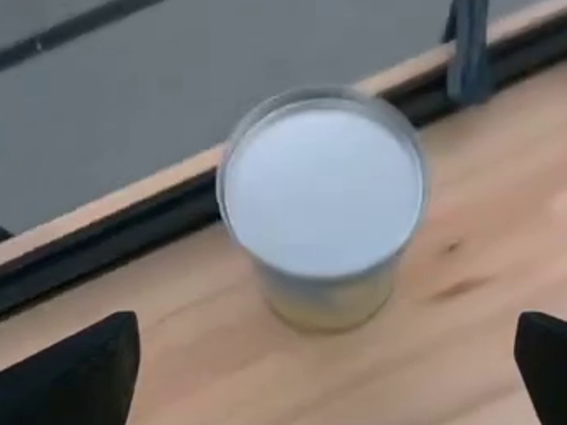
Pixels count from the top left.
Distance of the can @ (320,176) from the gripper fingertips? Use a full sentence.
From the end effector fingertips to the can @ (320,176) it is 7.9 cm.

